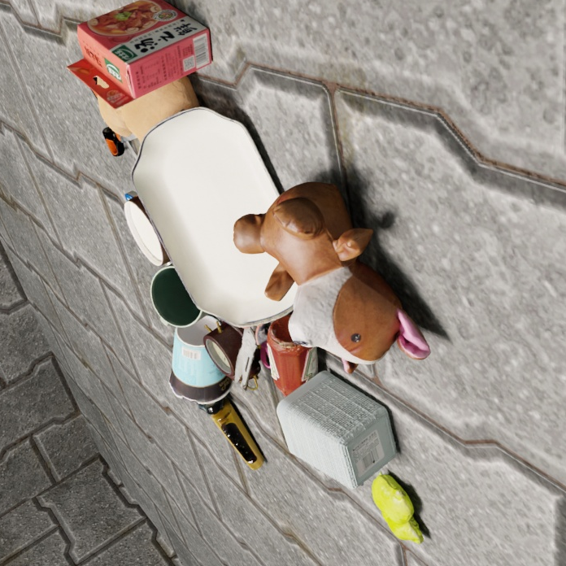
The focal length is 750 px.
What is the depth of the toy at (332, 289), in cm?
72.3
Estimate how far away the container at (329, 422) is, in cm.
90.1
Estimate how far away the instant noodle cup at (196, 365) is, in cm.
122.9
